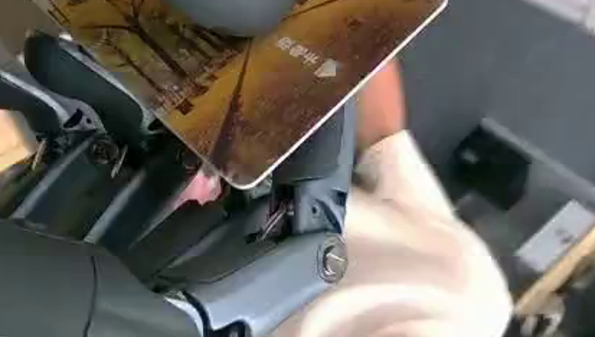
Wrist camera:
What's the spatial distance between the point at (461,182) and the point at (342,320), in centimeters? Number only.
252.2
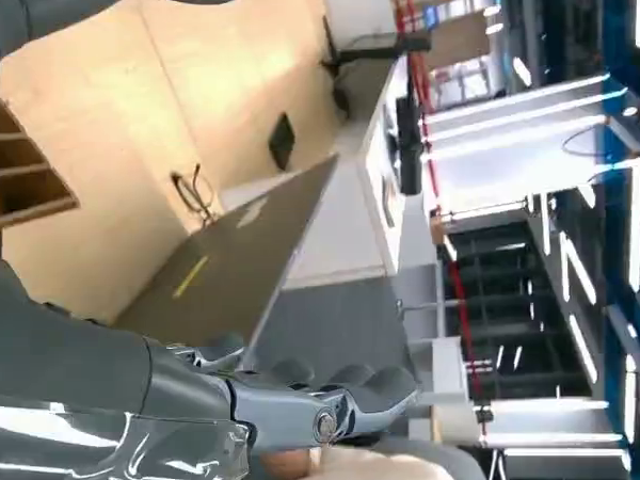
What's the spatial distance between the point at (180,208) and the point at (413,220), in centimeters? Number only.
380.7
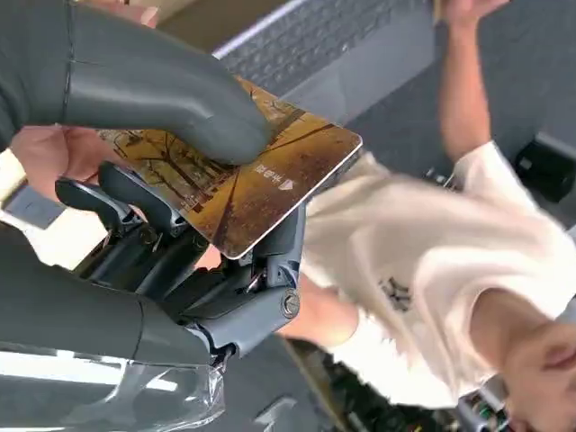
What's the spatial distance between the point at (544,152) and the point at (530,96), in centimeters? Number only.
51.6
